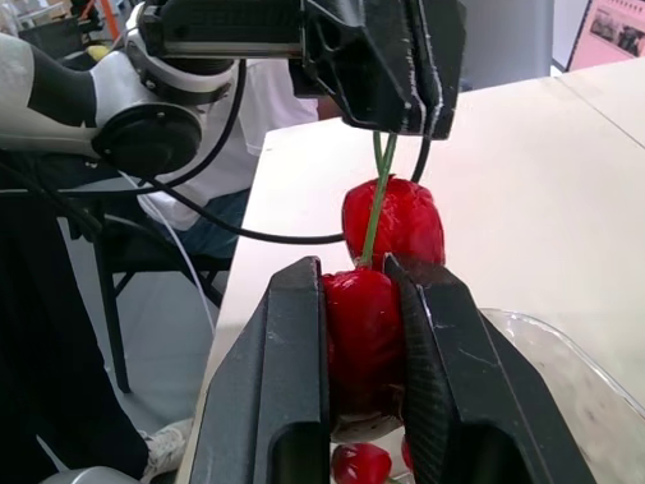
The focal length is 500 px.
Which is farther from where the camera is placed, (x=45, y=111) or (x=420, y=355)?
(x=45, y=111)

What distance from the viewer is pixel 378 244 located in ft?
0.325

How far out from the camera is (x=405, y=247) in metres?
0.099

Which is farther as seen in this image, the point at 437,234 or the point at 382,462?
the point at 382,462

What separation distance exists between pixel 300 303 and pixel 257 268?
348 millimetres

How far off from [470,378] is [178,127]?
0.891ft

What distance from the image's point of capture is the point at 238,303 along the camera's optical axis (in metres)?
0.379

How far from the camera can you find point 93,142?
0.290m

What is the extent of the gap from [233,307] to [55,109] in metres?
0.181

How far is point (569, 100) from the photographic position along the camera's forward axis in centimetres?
58.6

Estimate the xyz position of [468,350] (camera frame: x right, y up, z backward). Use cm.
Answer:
(1.9, -1.4, -6.6)

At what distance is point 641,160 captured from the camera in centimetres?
45.2

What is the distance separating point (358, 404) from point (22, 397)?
0.852 meters

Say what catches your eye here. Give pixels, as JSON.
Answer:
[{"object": "green stem", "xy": [378, 197]}]

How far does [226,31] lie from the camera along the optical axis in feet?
0.474

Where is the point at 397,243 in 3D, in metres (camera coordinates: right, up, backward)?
(0.015, 0.000, -0.099)

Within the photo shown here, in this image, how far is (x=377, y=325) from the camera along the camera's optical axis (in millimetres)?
79
